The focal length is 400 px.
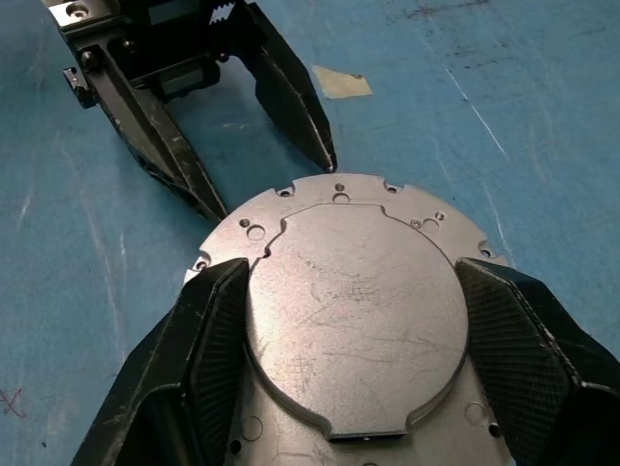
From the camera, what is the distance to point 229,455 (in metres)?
0.078

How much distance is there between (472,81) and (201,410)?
0.699ft

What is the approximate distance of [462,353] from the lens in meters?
0.087

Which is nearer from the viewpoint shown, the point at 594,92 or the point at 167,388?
the point at 167,388

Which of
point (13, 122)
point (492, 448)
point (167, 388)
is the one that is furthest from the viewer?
point (13, 122)

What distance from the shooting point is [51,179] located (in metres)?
0.172

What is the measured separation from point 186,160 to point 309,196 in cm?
4.2

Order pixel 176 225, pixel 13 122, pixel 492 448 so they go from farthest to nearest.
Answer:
pixel 13 122 > pixel 176 225 > pixel 492 448

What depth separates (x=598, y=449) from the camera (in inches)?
2.39

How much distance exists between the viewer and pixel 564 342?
0.066 m

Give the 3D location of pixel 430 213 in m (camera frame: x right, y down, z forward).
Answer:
(0.035, -0.006, 0.115)

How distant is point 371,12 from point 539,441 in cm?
24.3

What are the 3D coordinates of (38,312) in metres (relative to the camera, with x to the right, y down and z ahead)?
(-0.099, 0.029, 0.142)

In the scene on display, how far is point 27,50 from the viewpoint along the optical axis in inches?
8.46

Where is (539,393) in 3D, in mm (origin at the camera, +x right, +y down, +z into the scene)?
(39, 27, 67)

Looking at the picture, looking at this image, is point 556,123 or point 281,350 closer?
point 281,350

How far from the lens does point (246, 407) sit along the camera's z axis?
84 millimetres

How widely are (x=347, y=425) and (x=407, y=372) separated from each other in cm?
1.7

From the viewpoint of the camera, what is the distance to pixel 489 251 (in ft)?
0.358

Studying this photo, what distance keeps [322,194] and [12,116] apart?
0.566 feet

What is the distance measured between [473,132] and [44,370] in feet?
0.674

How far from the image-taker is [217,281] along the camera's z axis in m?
0.085

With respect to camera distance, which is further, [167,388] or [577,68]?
[577,68]
